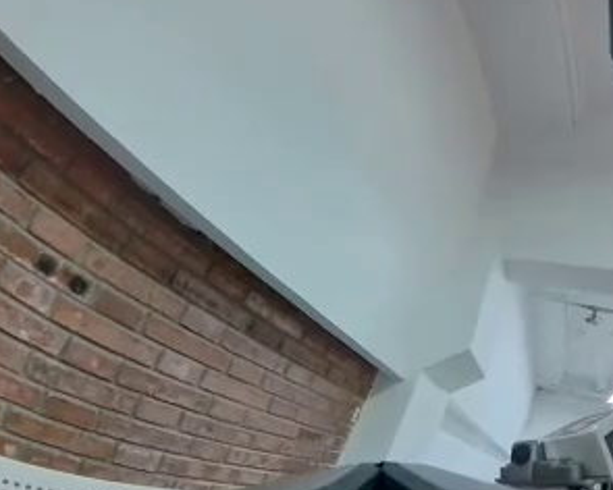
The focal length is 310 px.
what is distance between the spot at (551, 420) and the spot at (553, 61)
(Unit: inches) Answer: approx 231.0 inches
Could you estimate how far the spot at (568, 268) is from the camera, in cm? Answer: I'd say 108.1 centimetres.
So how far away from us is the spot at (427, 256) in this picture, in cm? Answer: Maybe 117.2 centimetres.
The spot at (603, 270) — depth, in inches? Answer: Close to 37.6 inches.
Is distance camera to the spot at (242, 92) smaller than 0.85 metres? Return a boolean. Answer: true
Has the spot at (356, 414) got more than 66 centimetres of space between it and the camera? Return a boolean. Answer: true
